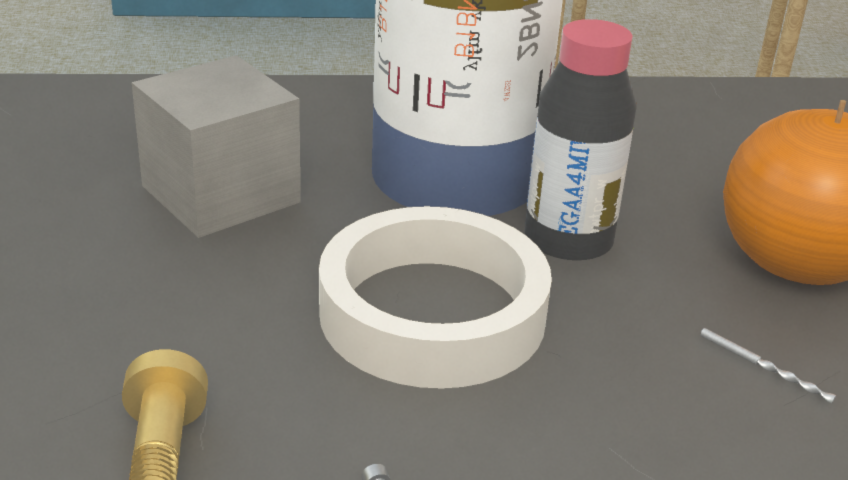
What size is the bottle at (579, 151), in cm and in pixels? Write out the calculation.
Actual size ≈ 11.0 cm
Edges: (563, 258), (601, 20)
Apparent size = √((601 − 563)² + (258 − 20)²) = 241 px
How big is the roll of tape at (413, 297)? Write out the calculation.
Actual size ≈ 9.4 cm
Edges: (319, 297), (548, 297)
Apparent size = 548 − 319 = 229 px
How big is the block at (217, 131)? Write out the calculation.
Actual size ≈ 7.9 cm
Edges: (200, 65), (241, 222)
Apparent size = √((241 − 200)² + (222 − 65)²) = 162 px
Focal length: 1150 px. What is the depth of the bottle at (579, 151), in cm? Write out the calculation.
Depth = focal length × actual size ÷ apparent size = 1150 × 11.0 ÷ 241 = 52.5 cm
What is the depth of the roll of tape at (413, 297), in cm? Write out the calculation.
Depth = focal length × actual size ÷ apparent size = 1150 × 9.4 ÷ 229 = 47.2 cm
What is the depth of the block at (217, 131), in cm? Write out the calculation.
Depth = focal length × actual size ÷ apparent size = 1150 × 7.9 ÷ 162 = 56.1 cm
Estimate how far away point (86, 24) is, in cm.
245.4
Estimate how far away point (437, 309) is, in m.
0.50
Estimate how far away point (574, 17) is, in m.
2.31
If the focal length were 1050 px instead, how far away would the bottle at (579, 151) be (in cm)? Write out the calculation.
Depth = focal length × actual size ÷ apparent size = 1050 × 11.0 ÷ 241 = 47.9 cm
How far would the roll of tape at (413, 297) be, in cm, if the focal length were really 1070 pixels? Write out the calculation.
Depth = focal length × actual size ÷ apparent size = 1070 × 9.4 ÷ 229 = 43.9 cm
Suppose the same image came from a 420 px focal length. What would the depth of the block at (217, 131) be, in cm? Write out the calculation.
Depth = focal length × actual size ÷ apparent size = 420 × 7.9 ÷ 162 = 20.5 cm
